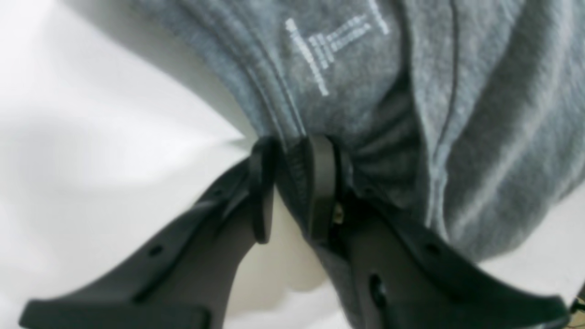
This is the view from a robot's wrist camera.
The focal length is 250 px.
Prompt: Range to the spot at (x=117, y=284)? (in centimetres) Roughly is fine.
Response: 5

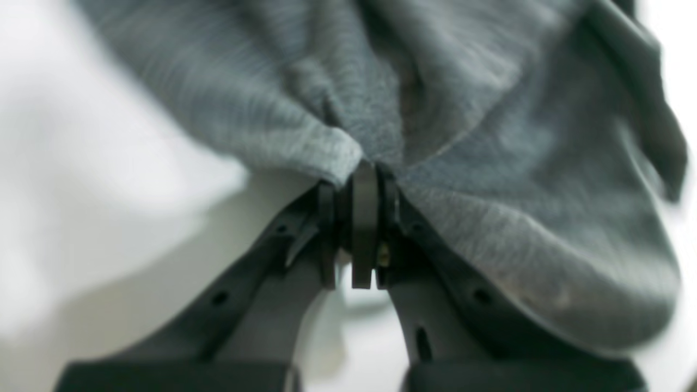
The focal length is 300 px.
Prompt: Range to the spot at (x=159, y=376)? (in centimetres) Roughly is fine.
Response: 4

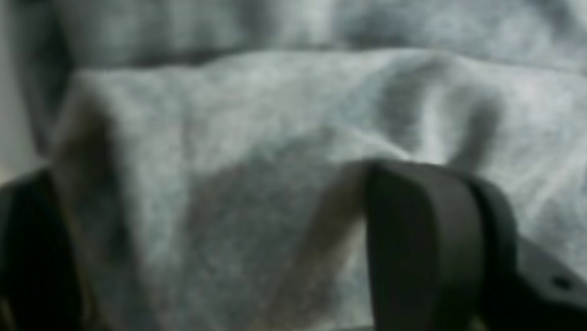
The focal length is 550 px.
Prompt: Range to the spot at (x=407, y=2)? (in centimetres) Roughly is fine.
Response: 15

